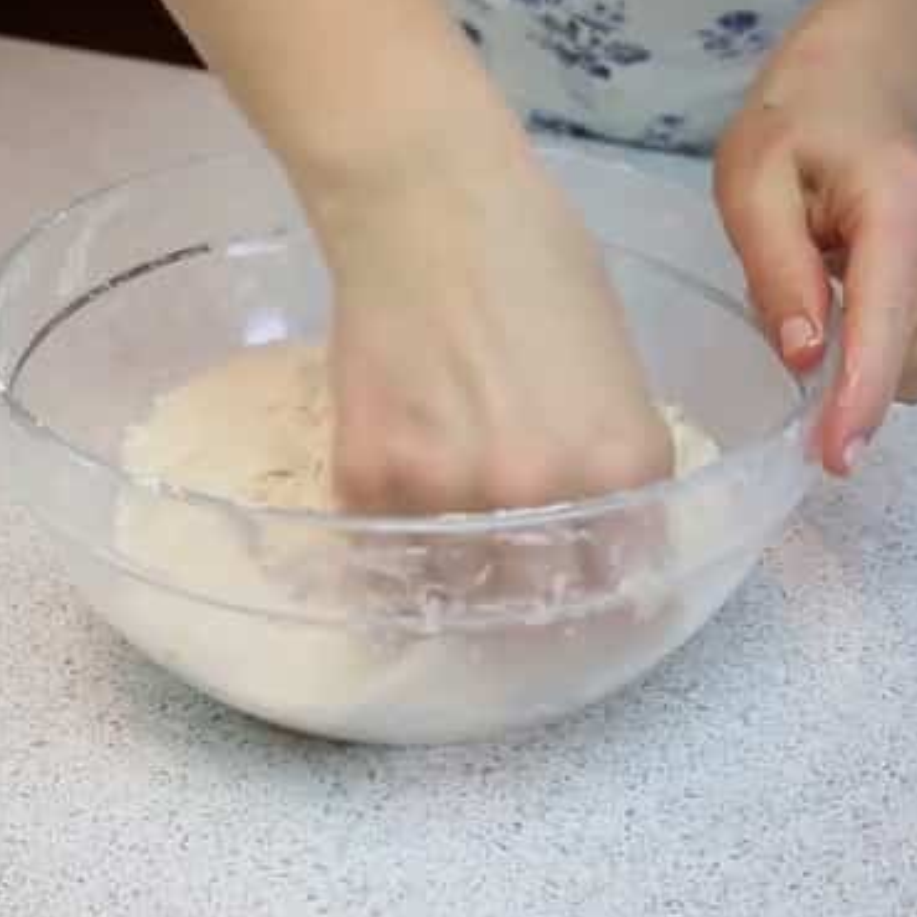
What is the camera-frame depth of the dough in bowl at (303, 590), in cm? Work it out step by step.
Edge pixels: (143, 415), (601, 697)
Physical size parallel to the image plane ≈ 17.9 cm
Apparent size = √((601 − 143)² + (697 − 415)²) = 538 px
Focal length ≈ 1550 px
Depth = focal length × physical size ÷ apparent size = 1550 × 17.9 ÷ 538 = 51.6 cm
